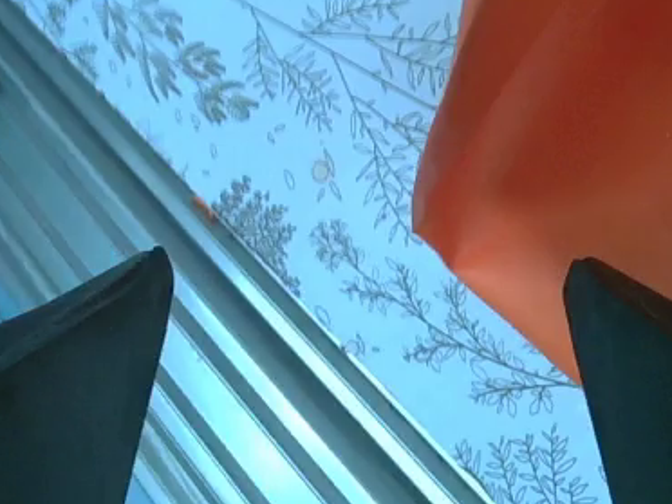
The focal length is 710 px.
whats the distance gripper tips -> the metal edge rail at 300,445
Options: 22.2 cm | 14.2 cm
14.2 cm
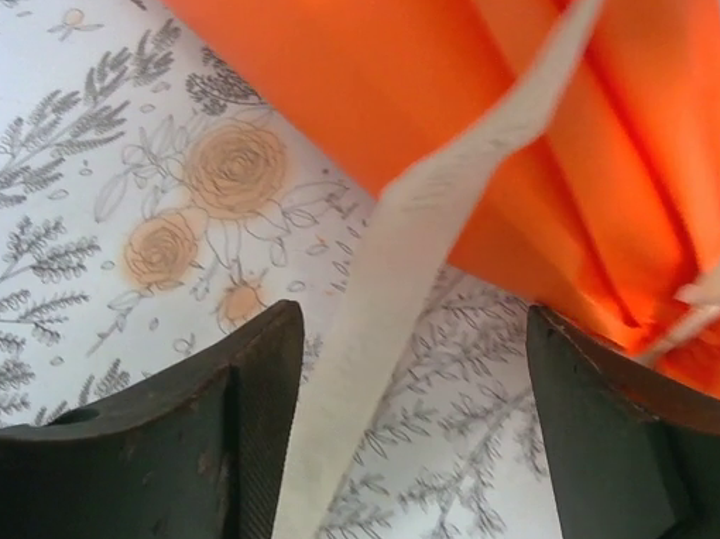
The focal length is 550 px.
whats the distance gripper tips -> the cream ribbon at 321,449
Options: 3.9 cm | 7.1 cm
7.1 cm
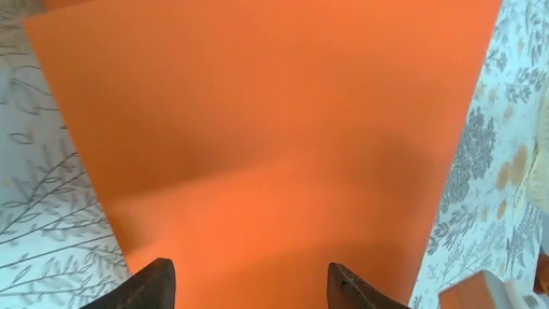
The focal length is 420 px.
whats the distance gripper tips -> the paper at 203,85
Options: 22.0 cm | 8.4 cm | 13.6 cm | 35.6 cm
8.4 cm
